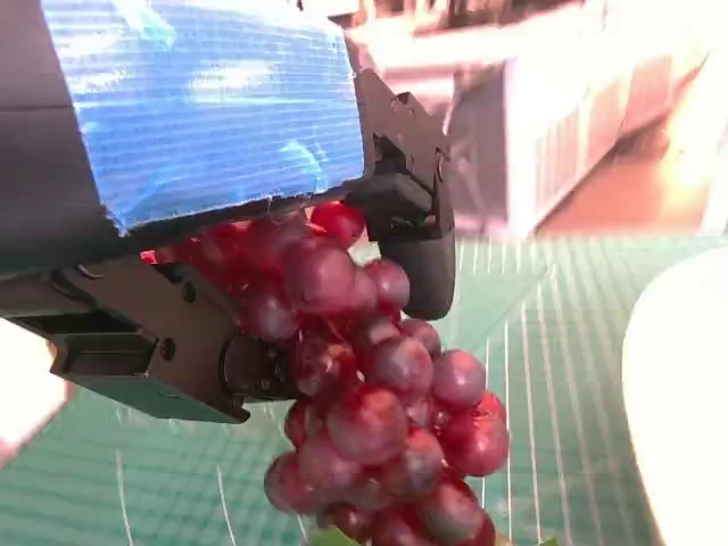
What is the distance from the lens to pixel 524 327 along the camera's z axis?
10.19 inches

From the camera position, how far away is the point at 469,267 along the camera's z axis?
0.33m

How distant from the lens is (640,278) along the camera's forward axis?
280mm

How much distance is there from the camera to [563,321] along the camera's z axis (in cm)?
25.7

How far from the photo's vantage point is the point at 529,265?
31.6 centimetres

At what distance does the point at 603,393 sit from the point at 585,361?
0.02 m

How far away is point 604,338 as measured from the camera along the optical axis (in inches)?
9.38

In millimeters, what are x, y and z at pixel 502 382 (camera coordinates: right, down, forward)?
(70, 54, 223)

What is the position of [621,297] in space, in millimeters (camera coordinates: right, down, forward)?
(156, 13, 266)

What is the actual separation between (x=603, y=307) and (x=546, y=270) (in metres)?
0.05

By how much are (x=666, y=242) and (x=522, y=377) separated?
17.5 centimetres

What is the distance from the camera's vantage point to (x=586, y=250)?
1.054ft

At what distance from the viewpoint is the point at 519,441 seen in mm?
192

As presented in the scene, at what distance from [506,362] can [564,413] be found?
0.139 feet

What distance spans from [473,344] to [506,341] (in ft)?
0.06

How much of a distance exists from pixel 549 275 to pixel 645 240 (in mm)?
83

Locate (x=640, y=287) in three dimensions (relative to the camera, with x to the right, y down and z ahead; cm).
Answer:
(17.1, 0.7, 27.1)

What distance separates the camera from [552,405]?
0.675 ft
